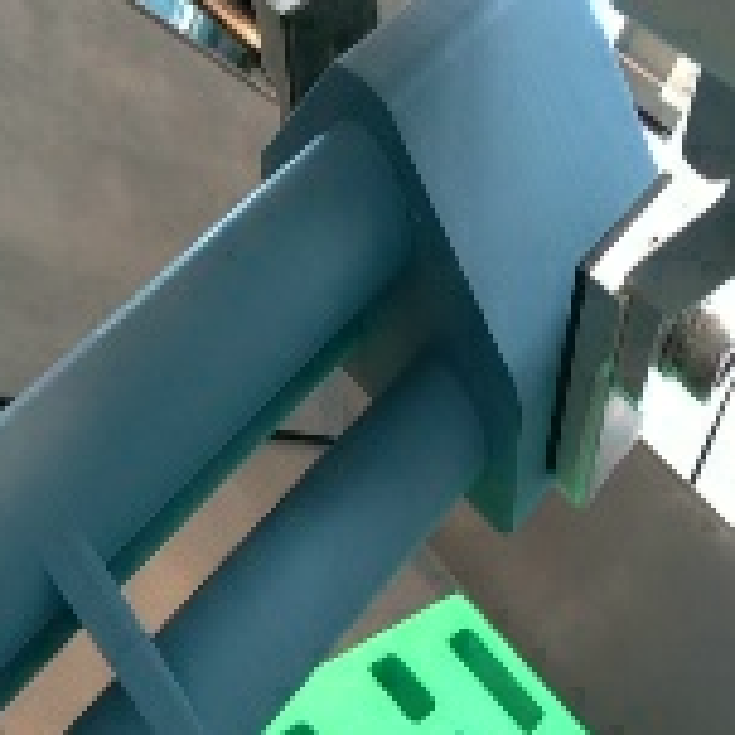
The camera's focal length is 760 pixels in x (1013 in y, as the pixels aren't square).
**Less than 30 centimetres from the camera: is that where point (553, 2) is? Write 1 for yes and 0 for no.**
1

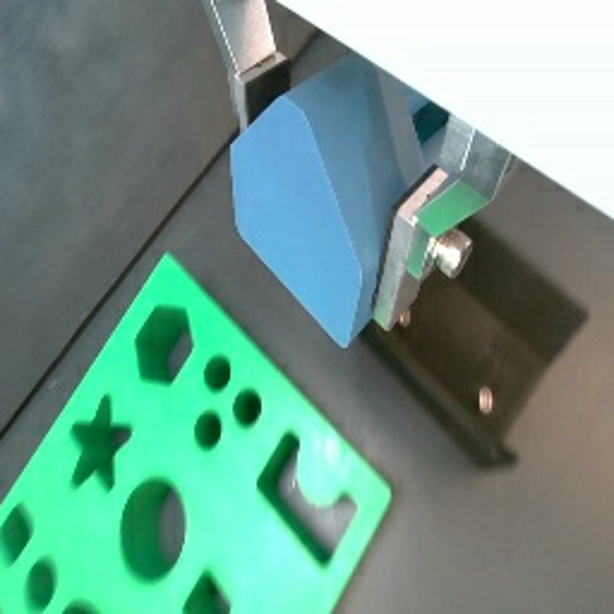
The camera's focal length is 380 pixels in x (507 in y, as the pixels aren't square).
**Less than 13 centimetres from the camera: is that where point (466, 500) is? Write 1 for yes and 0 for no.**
0

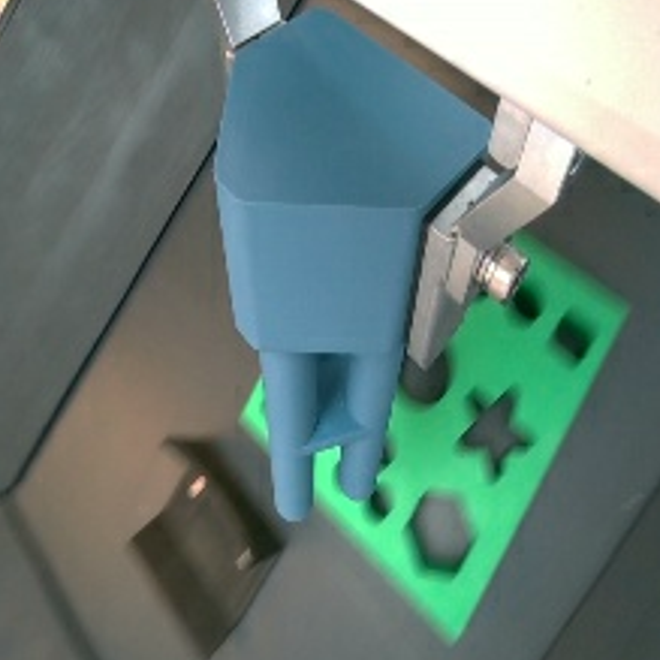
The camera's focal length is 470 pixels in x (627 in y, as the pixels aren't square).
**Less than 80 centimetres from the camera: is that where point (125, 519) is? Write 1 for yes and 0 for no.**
1

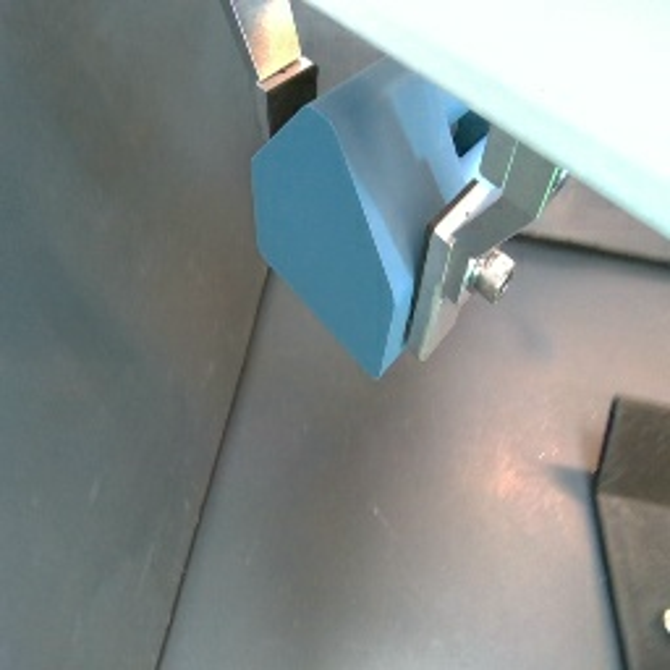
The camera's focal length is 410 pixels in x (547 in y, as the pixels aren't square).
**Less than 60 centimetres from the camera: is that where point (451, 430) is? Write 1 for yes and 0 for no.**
1

